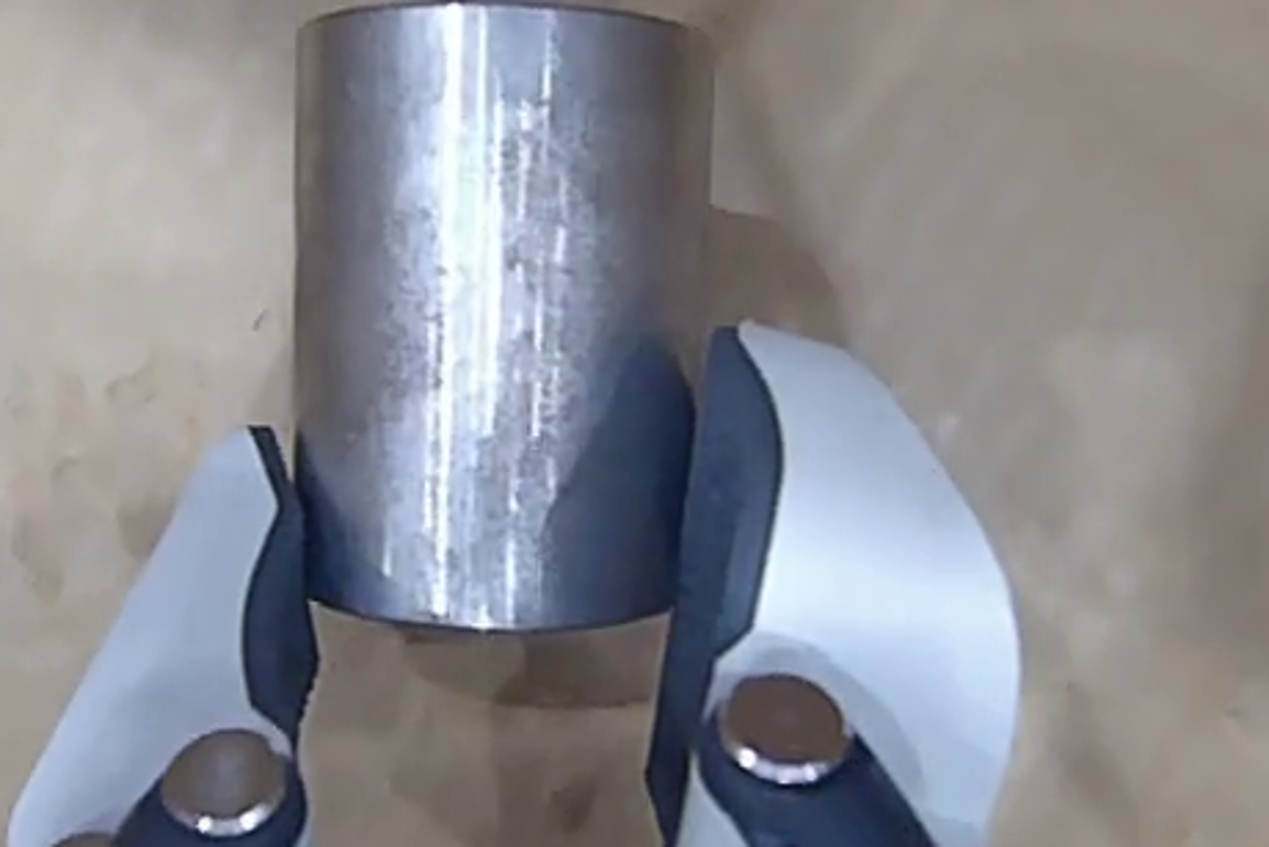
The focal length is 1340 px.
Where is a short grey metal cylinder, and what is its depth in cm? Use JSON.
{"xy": [503, 172], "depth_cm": 10.3}
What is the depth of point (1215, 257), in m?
0.14
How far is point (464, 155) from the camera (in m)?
0.10
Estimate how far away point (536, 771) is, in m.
0.16
